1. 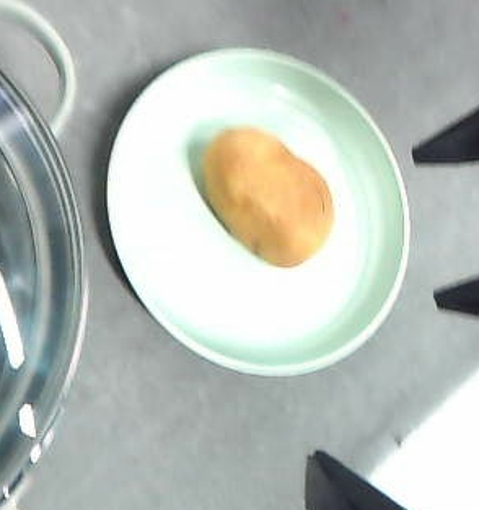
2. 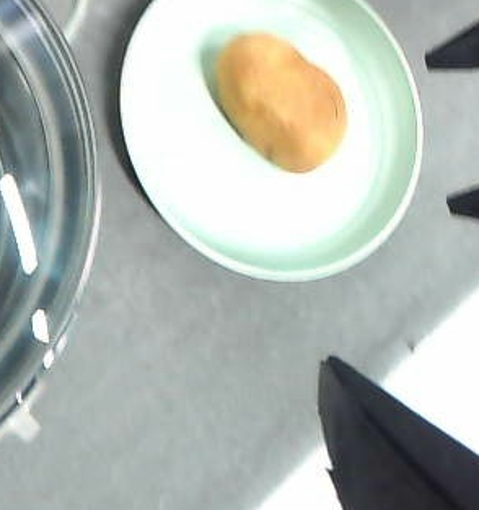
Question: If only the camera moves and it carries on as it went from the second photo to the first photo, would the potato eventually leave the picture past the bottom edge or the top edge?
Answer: the bottom edge

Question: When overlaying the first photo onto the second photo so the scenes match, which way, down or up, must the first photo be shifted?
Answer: up

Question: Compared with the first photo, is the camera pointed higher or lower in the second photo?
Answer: lower

